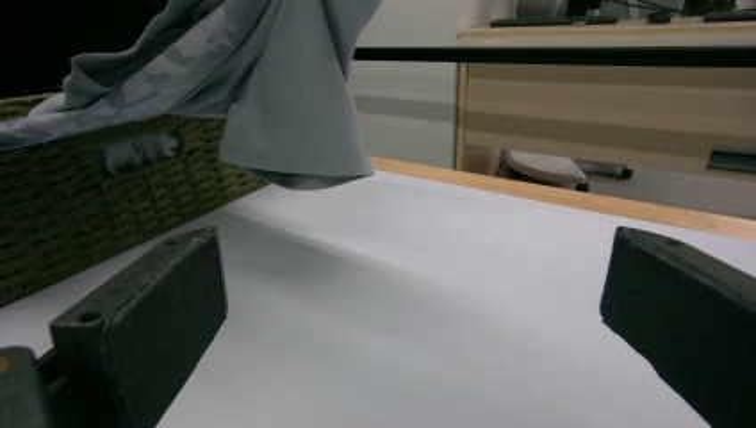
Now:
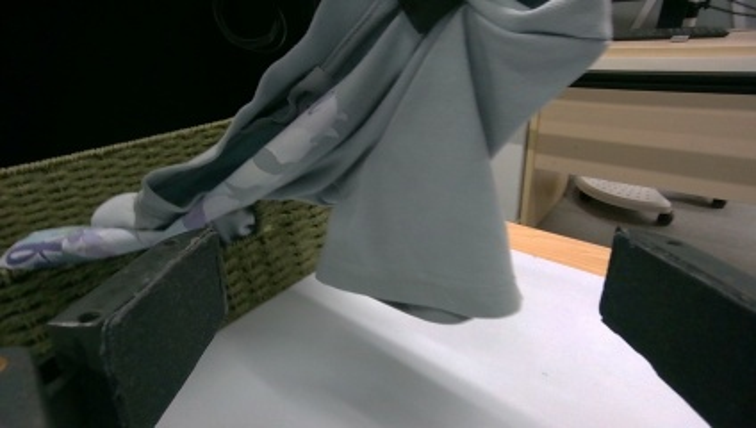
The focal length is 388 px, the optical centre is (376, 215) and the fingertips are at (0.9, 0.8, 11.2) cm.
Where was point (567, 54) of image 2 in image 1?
out of view
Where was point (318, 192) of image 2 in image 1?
[223, 99]
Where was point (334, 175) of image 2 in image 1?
[232, 82]
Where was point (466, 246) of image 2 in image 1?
[325, 122]
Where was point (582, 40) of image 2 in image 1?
out of view
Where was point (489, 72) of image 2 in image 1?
out of view
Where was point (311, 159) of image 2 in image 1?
[212, 64]
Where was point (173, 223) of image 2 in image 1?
[98, 101]
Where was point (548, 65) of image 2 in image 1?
out of view
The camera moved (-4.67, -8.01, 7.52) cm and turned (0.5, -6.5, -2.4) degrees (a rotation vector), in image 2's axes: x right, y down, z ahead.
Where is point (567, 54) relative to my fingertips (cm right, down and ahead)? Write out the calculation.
Same point in image 1: out of view, so can't triangulate
Depth ~ 15.7 cm
Right of the camera = (x - centre x) * depth / focal length = (567 - 376) * 15.7 / 388 = 7.7 cm
Down from the camera = (y - centre y) * depth / focal length = (54 - 215) * 15.7 / 388 = -6.5 cm
From the fingertips = (right, down, depth) - fingertips = (7.7, -6.5, 15.7) - (0.9, 0.8, 11.2) = (6.8, -7.3, 4.5) cm
Would the fingertips close on that exact spot? no
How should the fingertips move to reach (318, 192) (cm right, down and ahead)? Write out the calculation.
Same point in image 1: (223, 99)
Lens distortion: small
Corrected for the turn = (223, 99) rotated by (-0.5, 6.5, 2.4) degrees = (277, 102)
Disparity in y = 102 - 192 = -90 px
Pixels from centre = 102 - 215 = -113 px
Depth = (focal length * move down - pixels from centre * move ahead) / disparity = (388 * (-8.01) - (-113) * 7.52) / (-90) = (-3107.88 - (-849.76)) / (-90) = -2258.12 / (-90) = 25.1 cm
Right of the camera = (x - centre x) * depth / focal length = (318 - 376) * 25.1 / 388 = -3.8 cm
Down from the camera = (y - centre y) * depth / focal length = (192 - 215) * 25.1 / 388 = -1.5 cm
From the fingertips = (right, down, depth) - fingertips = (-3.8, -1.5, 25.1) - (0.9, 0.8, 11.2) = (-4.7, -2.3, 13.9) cm
Would the fingertips close on that exact spot? no
